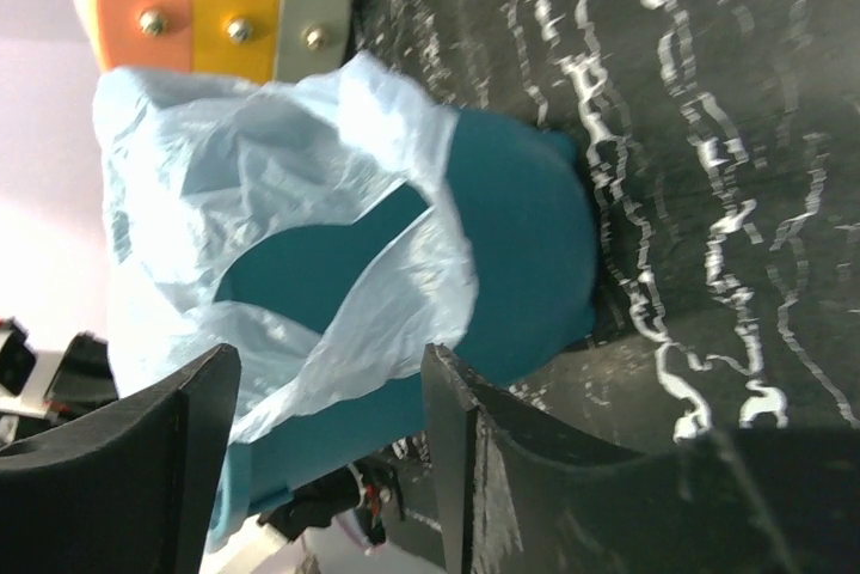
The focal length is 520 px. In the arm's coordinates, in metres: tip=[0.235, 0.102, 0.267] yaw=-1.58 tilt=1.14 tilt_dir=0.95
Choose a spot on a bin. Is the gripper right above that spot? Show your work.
Bin: pixel (516, 239)
Spot straight below the gripper: (381, 340)
Offset right in the image ≈ -0.067 m (as if seen from straight overhead; perspective puts the point's pixel right of the landing spot)
Offset up in the image ≈ 0.002 m
Image right, in the arm's axes = (cos(yaw), sin(yaw)) = (cos(-1.58), sin(-1.58)) = (-0.009, -1.000)
Image up, in the arm's axes = (-sin(yaw), cos(yaw)) = (1.000, -0.009)
Move = offset right × image right + offset up × image up = -0.067 × (-0.009, -1.000) + 0.002 × (1.000, -0.009) = (0.003, 0.067) m
Goal = tip + move = (0.235, 0.102) + (0.003, 0.067) = (0.238, 0.169) m
Length of the move = √(0.003² + 0.067²) = 0.067 m
Lined up (within 0.02 m)? 0.067 ≥ 0.02, so no
